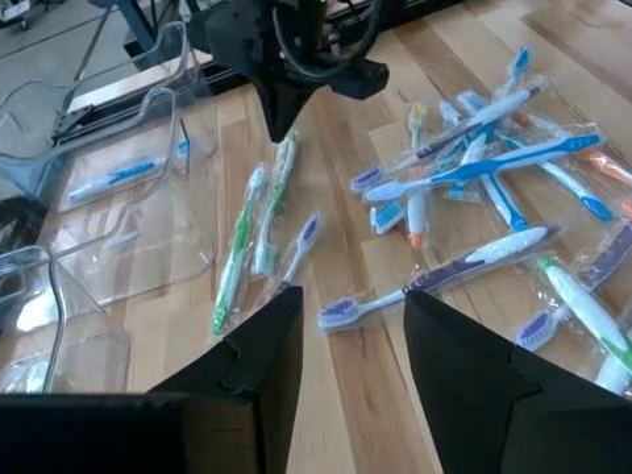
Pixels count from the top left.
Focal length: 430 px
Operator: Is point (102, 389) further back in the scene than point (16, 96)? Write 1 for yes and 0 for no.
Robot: 0
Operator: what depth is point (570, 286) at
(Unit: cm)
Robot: 25.9 centimeters
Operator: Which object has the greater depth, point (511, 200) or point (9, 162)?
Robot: point (9, 162)
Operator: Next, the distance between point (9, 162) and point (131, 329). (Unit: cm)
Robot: 27.2 centimeters
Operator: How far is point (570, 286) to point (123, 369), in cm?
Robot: 33.6 centimeters
